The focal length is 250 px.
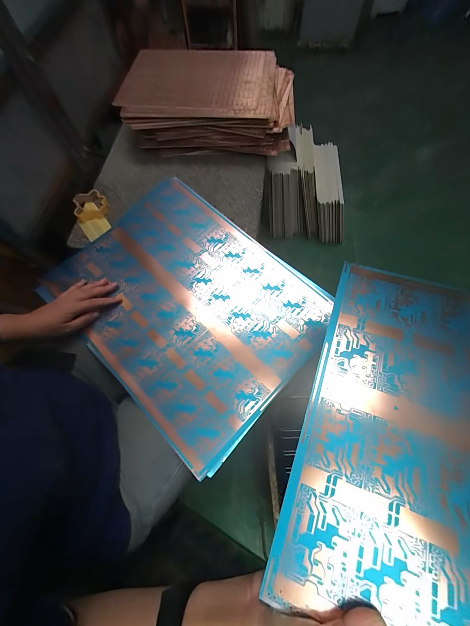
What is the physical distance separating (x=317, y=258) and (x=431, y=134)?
798 mm

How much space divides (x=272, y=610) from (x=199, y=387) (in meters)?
0.271

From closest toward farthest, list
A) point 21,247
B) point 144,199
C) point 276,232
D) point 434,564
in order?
point 434,564, point 21,247, point 144,199, point 276,232

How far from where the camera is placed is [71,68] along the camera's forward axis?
0.583 m

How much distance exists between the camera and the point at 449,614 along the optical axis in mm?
186

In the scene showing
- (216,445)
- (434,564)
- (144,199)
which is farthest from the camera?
(144,199)

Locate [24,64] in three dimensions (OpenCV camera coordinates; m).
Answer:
(-0.349, -0.412, 0.417)

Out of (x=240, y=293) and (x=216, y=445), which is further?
(x=240, y=293)

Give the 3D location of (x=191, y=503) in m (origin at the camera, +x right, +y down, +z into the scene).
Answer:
(-0.126, 0.554, 0.732)

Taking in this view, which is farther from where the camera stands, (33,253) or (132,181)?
(132,181)

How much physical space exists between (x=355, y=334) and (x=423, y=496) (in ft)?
0.525

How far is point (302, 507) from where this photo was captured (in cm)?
23.1

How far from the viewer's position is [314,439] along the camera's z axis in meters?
0.256

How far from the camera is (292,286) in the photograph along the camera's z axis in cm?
49.0

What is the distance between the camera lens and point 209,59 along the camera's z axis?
23.19 inches

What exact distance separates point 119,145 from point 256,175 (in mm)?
347

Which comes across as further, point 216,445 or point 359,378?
point 216,445

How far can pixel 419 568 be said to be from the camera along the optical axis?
0.199 m

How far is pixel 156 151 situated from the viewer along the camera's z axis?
2.082 feet

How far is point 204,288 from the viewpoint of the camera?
0.499m

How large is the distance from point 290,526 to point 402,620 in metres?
0.092

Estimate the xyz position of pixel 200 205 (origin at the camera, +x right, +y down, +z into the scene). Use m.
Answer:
(-0.075, -0.239, 0.556)

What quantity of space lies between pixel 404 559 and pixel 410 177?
1517mm
